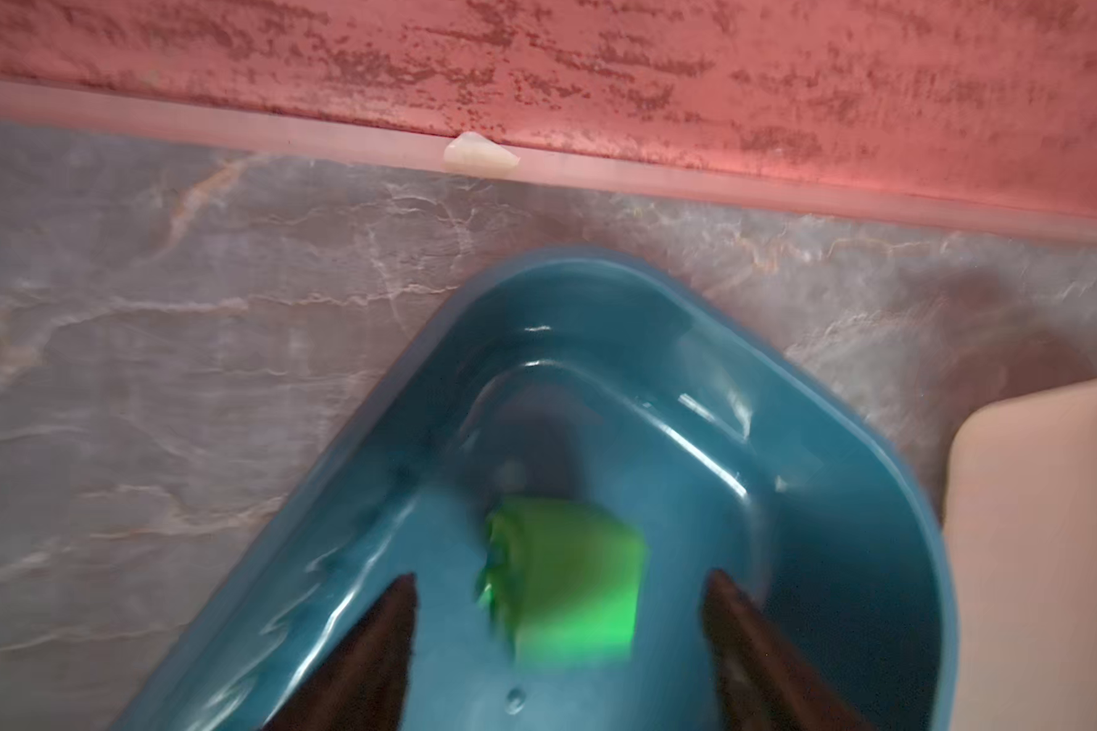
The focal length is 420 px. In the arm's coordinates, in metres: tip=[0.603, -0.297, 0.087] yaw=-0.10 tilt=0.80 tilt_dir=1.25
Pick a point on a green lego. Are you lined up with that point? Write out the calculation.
Green lego: at (569, 567)
Where the gripper would land, going straight down: (535, 578)
Offset right in the image ≈ 0.010 m
Offset up in the image ≈ 0.002 m
Image right, in the arm's axes = (cos(yaw), sin(yaw)) = (cos(-0.10), sin(-0.10)) = (0.995, -0.100)
Image up, in the arm's axes = (-sin(yaw), cos(yaw)) = (0.100, 0.995)
Move = offset right × image right + offset up × image up = 0.010 × (0.995, -0.100) + 0.002 × (0.100, 0.995) = (0.010, 0.001) m
Goal = tip + move = (0.603, -0.297) + (0.010, 0.001) = (0.613, -0.296) m
Length of the move = √(0.010² + 0.001²) = 0.010 m
Lined up (within 0.02 m)? 0.010 < 0.02, so yes
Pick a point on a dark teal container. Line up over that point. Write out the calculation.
Dark teal container: at (612, 259)
Where the gripper would land, going straight down: (535, 578)
Offset right in the image ≈ 0.016 m
Offset up in the image ≈ 0.081 m
Image right, in the arm's axes = (cos(yaw), sin(yaw)) = (cos(-0.10), sin(-0.10)) = (0.995, -0.100)
Image up, in the arm's axes = (-sin(yaw), cos(yaw)) = (0.100, 0.995)
Move = offset right × image right + offset up × image up = 0.016 × (0.995, -0.100) + 0.081 × (0.100, 0.995) = (0.024, 0.079) m
Goal = tip + move = (0.603, -0.297) + (0.024, 0.079) = (0.627, -0.218) m
Length of the move = √(0.024² + 0.079²) = 0.083 m
Lined up before moving (within 0.02 m)? 0.083 ≥ 0.02, so no
